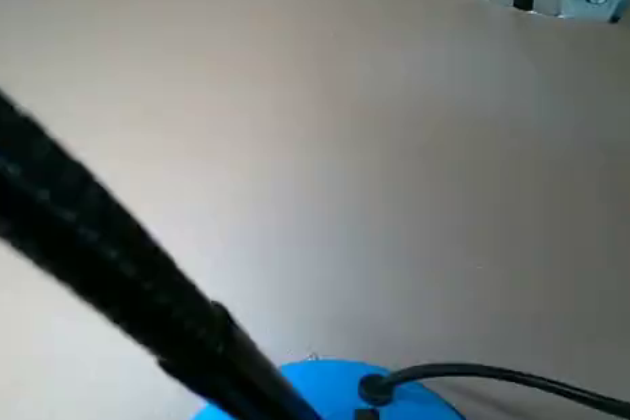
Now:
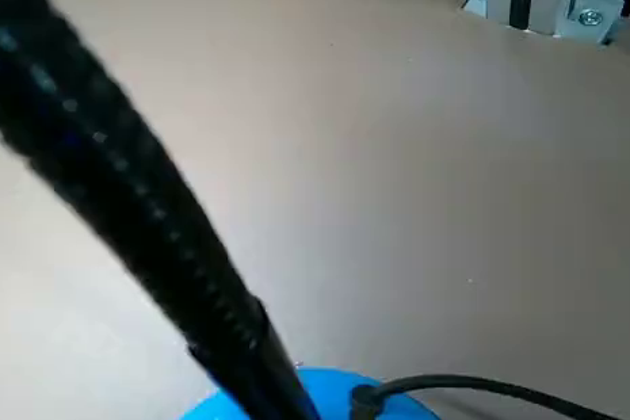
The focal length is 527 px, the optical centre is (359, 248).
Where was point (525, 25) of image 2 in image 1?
[529, 6]
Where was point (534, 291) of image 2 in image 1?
[544, 276]
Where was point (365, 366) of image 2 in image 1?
[373, 356]
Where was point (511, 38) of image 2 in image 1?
[516, 20]
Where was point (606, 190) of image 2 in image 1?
[615, 171]
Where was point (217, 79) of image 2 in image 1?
[222, 74]
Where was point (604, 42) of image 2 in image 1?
[612, 20]
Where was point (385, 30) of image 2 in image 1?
[388, 17]
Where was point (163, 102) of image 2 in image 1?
[170, 99]
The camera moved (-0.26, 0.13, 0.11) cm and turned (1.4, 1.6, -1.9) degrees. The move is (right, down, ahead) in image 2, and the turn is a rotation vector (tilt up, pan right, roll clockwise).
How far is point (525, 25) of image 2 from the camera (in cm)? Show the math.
Match in image 1: (529, 6)
Lens distortion: small
Corrected for the turn = (529, 6) rotated by (-1.4, -1.6, 1.9) degrees = (519, 29)
Disparity in x = 519 − 525 = -6 px, too small to triangulate
Depth ≈ 27.9 cm
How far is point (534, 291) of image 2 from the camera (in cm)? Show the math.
Match in image 1: (544, 276)
Lens distortion: small
Corrected for the turn = (544, 276) rotated by (-1.4, -1.6, 1.9) degrees = (527, 294)
Disparity in x = 527 − 534 = -7 px, too small to triangulate
Depth ≈ 21.0 cm
